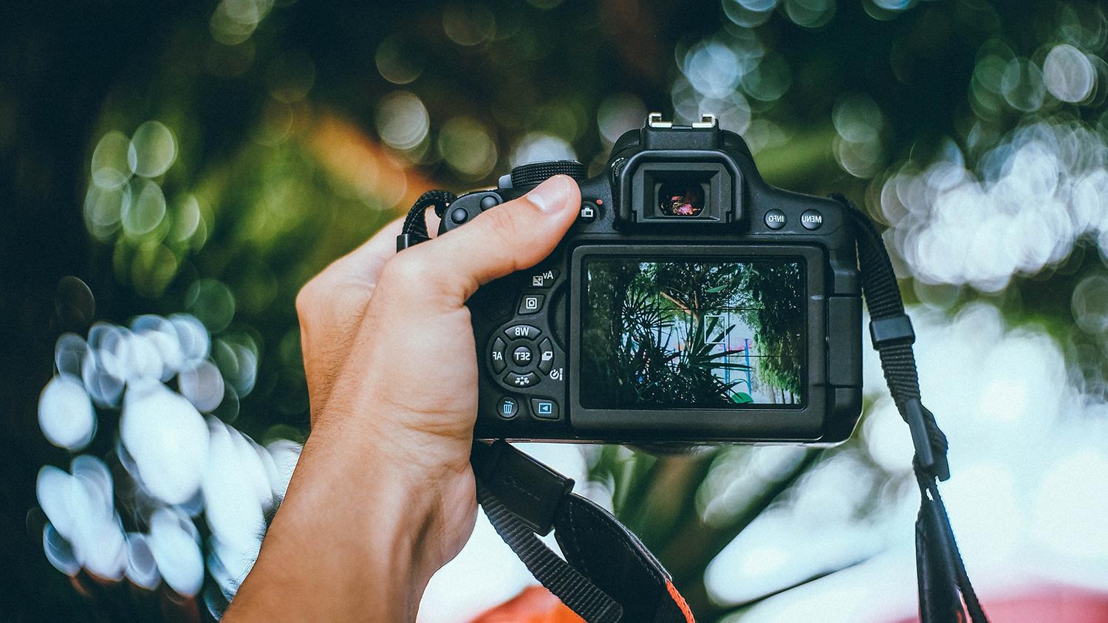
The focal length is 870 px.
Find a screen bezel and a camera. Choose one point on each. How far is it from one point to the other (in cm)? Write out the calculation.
Screen bezel: pixel (707, 416), depth ~ 24.4 cm
Camera: pixel (671, 305), depth ~ 24.5 cm
Difference across the image ~ 3.3 cm
Depth difference = 24.5 - 24.4 = 0.1 cm
Total distance = sqrt(difference across the image**2 + depth difference**2) = sqrt(3.3**2 + 0.1**2) = 3.3 cm
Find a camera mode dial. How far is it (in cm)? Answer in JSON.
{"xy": [546, 172], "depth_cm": 25.1}
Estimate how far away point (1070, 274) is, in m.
0.352
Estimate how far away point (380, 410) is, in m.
0.249
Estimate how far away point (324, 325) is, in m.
0.296
